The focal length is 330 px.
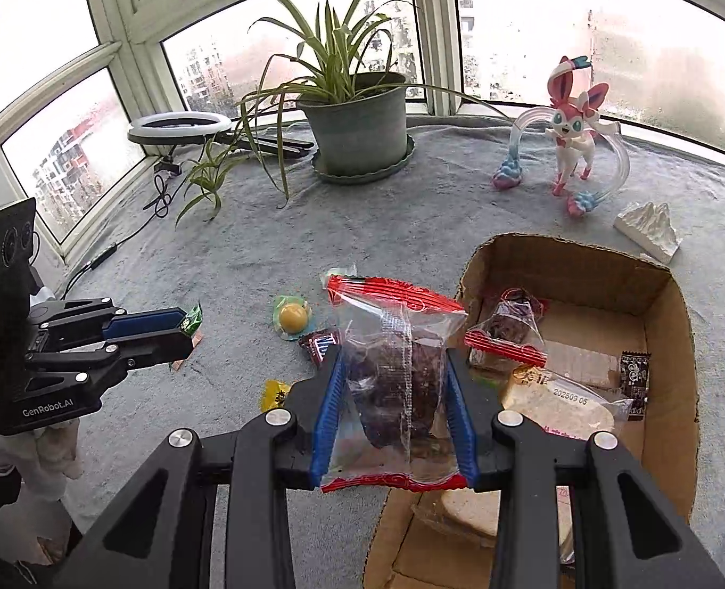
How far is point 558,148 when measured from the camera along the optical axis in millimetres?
299

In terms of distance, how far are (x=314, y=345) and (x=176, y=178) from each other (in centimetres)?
57.8

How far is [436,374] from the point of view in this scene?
0.10 metres

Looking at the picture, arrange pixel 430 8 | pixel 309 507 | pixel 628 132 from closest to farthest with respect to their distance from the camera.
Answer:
pixel 309 507 < pixel 430 8 < pixel 628 132

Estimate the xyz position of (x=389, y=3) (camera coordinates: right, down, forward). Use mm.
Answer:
(33, -482, 386)

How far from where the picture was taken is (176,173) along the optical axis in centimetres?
59.8

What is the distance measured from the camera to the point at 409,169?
0.42 m

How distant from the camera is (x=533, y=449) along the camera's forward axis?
63 mm

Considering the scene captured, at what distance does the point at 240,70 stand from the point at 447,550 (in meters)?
0.84

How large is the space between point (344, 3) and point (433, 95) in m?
0.24

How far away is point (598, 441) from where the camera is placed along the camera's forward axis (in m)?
0.06

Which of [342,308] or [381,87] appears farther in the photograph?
[381,87]

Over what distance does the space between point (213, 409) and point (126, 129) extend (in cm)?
82.6

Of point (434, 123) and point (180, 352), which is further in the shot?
point (434, 123)

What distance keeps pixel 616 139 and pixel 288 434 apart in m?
0.42

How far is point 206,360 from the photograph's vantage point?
29.1 centimetres

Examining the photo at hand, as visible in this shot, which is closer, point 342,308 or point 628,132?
point 342,308

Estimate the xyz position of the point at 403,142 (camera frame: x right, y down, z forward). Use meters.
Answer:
(0.054, -0.206, 0.412)

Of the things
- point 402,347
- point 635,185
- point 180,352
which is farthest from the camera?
point 635,185

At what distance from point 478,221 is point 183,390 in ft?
1.15

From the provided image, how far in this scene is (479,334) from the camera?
0.20 metres

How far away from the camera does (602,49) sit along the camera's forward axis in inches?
12.19

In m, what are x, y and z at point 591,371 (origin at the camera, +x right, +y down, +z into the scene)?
(0.172, 0.063, 0.200)
